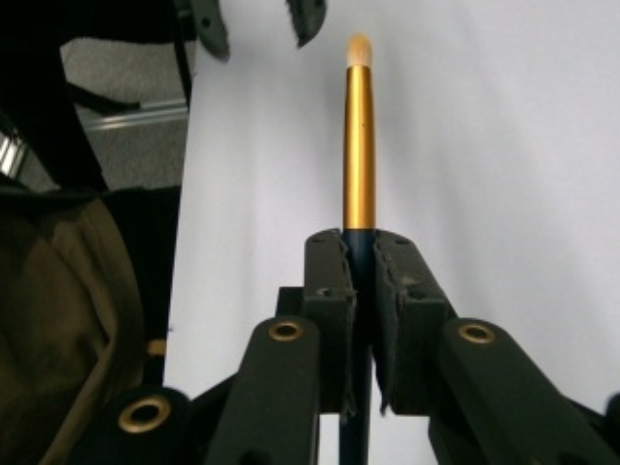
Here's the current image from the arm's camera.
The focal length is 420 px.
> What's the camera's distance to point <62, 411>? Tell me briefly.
Point <62, 411> lies at roughly 27.7 centimetres from the camera.
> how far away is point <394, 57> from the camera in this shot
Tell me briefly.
The depth at point <394, 57> is 31.4 centimetres.
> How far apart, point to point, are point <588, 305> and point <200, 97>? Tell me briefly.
Straight-line distance, point <588, 305> to point <200, 97>: 28.1 centimetres.
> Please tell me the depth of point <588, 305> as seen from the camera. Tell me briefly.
In camera coordinates, point <588, 305> has a depth of 20.4 centimetres.
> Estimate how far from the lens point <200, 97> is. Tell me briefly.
From the lens, point <200, 97> is about 31.6 centimetres away.
